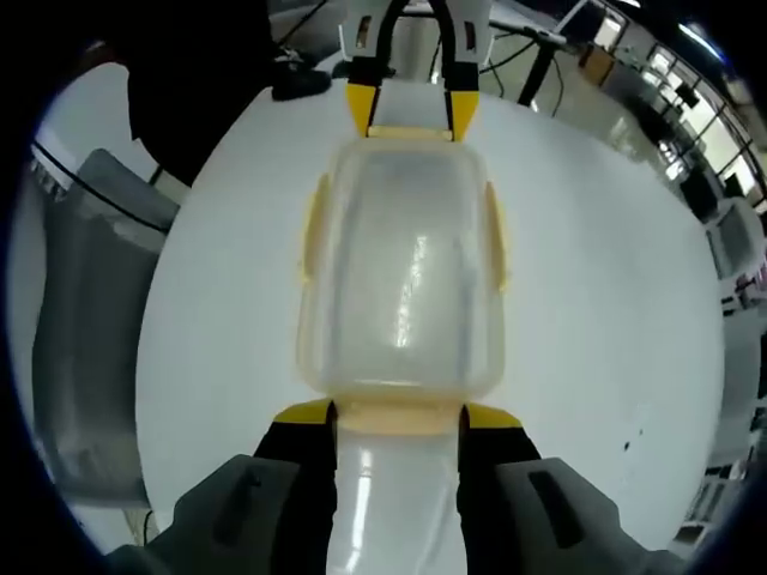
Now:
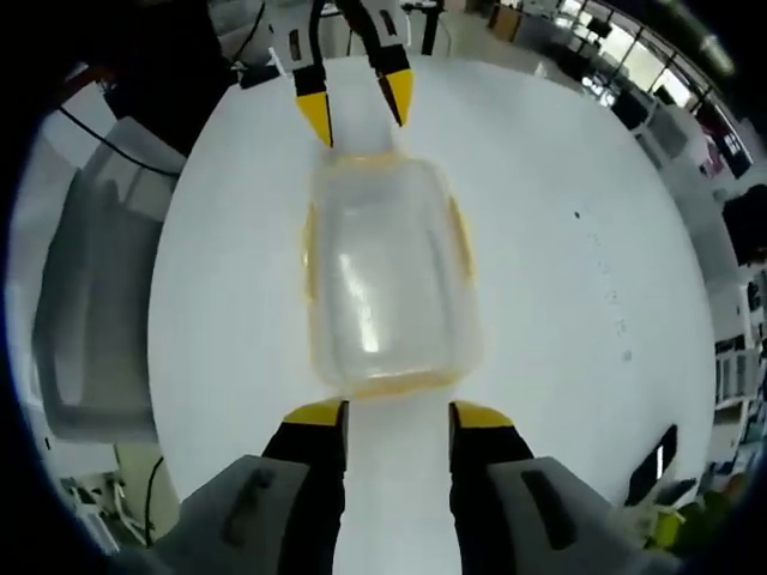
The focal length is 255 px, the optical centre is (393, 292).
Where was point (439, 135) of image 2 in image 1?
[526, 315]
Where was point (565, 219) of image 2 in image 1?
[609, 455]
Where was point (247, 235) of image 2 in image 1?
[226, 412]
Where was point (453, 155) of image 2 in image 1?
[532, 363]
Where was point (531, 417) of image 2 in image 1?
out of view
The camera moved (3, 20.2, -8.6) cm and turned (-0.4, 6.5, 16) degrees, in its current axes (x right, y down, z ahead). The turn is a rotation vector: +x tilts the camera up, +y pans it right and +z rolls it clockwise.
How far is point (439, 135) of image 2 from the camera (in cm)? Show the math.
Match in image 1: (526, 315)
Lens distortion: too large to triangulate
Depth by eye ≈ 29.5 cm
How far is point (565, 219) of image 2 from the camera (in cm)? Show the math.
Match in image 1: (609, 455)
Lens distortion: too large to triangulate
Depth by eye ≈ 26.9 cm
